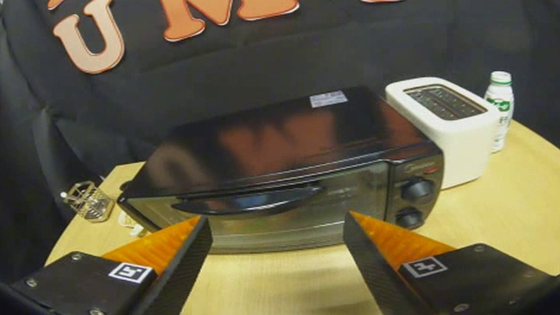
If I'm looking through this camera, how far away is the wall at [476, 23] in meters?

0.49 meters.

If I'm looking through this camera, how far away is the black handle at [249, 201] in meters?

0.23 meters.

If I'm looking through this camera, how far away is the toaster at [450, 130] in meters?

0.28 meters.

